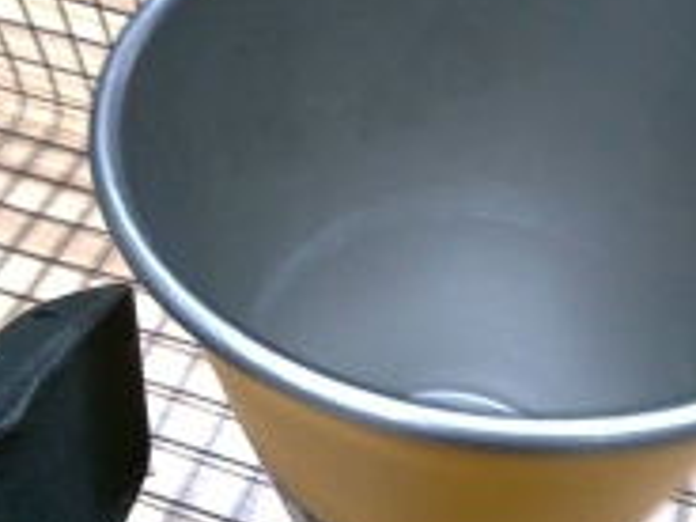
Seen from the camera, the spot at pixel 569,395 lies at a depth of 0.153 metres.
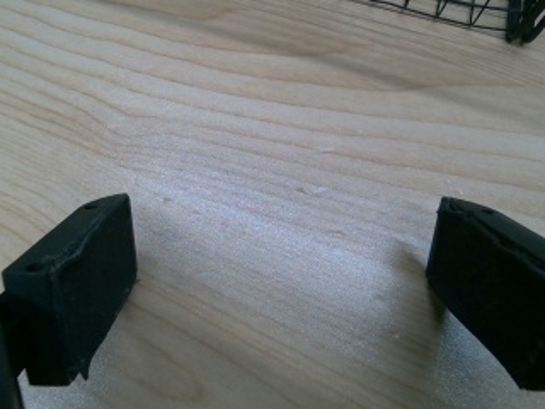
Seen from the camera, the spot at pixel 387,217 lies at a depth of 0.111 metres.
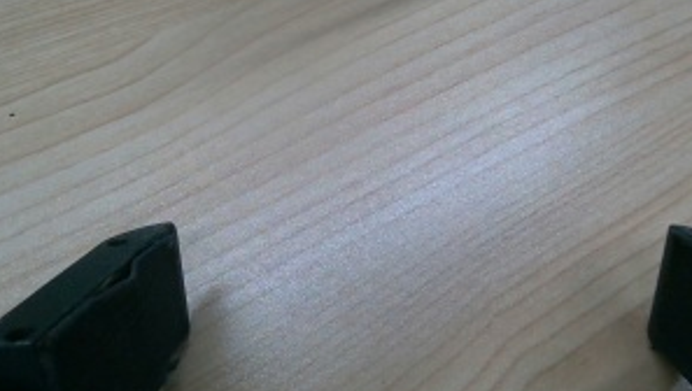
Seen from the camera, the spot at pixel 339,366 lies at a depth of 0.094 metres.
